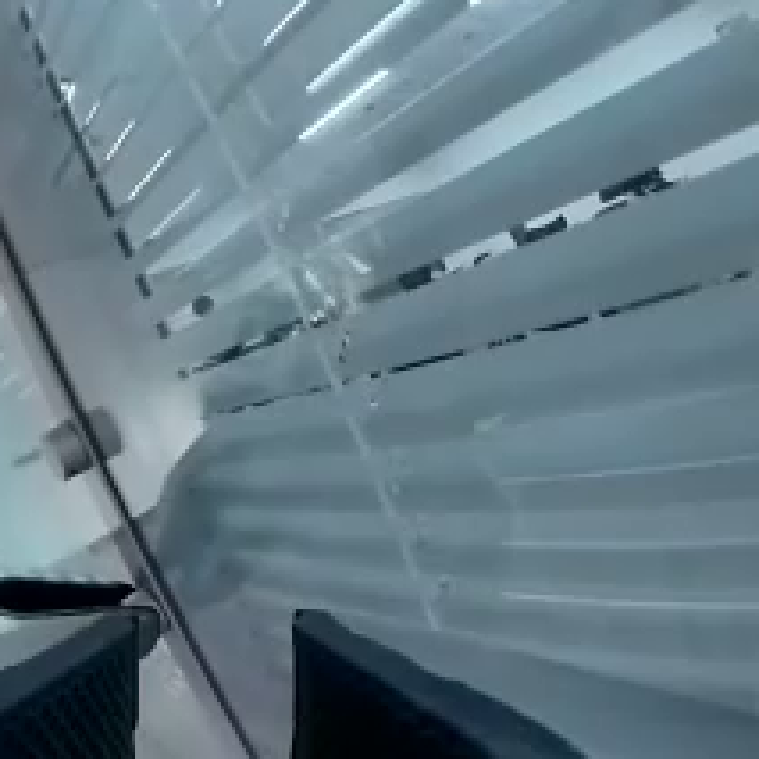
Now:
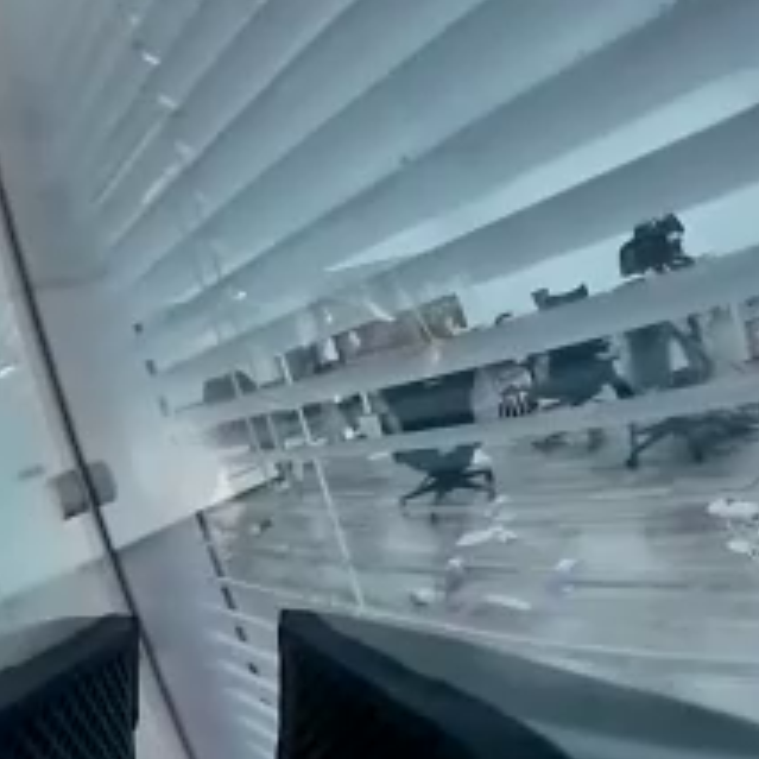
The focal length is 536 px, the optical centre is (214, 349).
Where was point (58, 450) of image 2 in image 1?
[50, 409]
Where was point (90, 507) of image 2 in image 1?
[94, 471]
